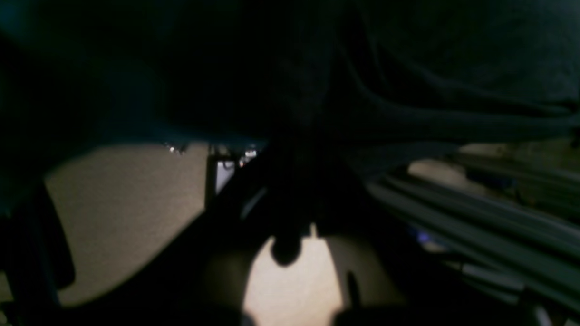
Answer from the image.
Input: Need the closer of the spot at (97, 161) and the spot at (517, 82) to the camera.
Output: spot at (517, 82)
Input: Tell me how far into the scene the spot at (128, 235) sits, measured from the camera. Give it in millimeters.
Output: 802
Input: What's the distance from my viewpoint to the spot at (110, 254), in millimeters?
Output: 792
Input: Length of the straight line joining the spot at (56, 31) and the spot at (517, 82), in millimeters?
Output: 293
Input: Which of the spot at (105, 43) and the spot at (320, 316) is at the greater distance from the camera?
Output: spot at (320, 316)
